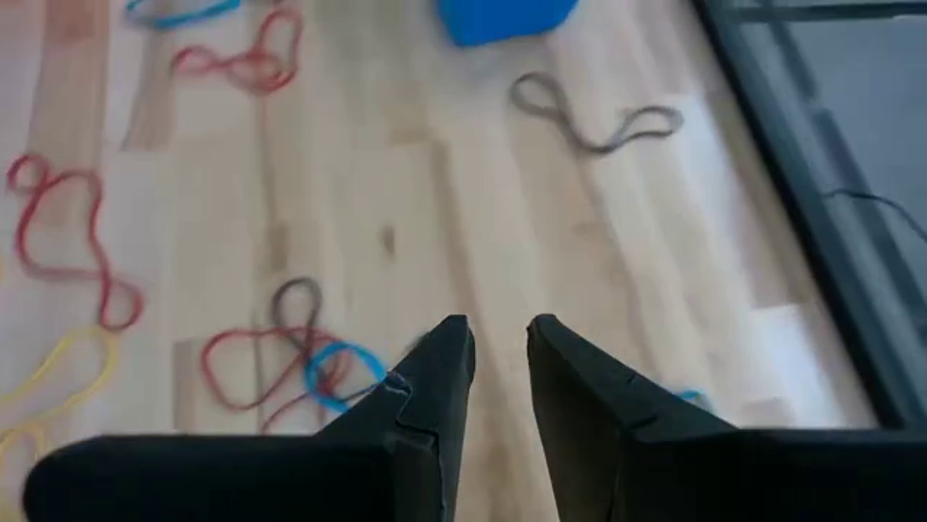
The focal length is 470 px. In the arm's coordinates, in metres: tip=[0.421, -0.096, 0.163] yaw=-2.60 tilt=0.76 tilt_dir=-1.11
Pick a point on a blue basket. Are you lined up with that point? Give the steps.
Blue basket: pixel (478, 29)
Where the gripper would land if lowered straight down: (456, 407)
Offset right in the picture ~ 0.012 m
Offset up in the picture ~ 0.255 m
Picture right, in the arm's axes = (cos(yaw), sin(yaw)) = (cos(-2.60), sin(-2.60)) = (-0.857, -0.516)
Picture up, in the arm's axes = (-sin(yaw), cos(yaw)) = (0.516, -0.857)
Move = offset right * picture right + offset up * picture up = 0.012 * (-0.857, -0.516) + 0.255 * (0.516, -0.857) = (0.121, -0.225) m
Target = tip + move = (0.421, -0.096) + (0.121, -0.225) = (0.542, -0.321) m
Length of the move = sqrt(0.121**2 + (-0.225)**2) = 0.255 m
Lined up (within 0.02 m)? 0.255 >= 0.02, so no
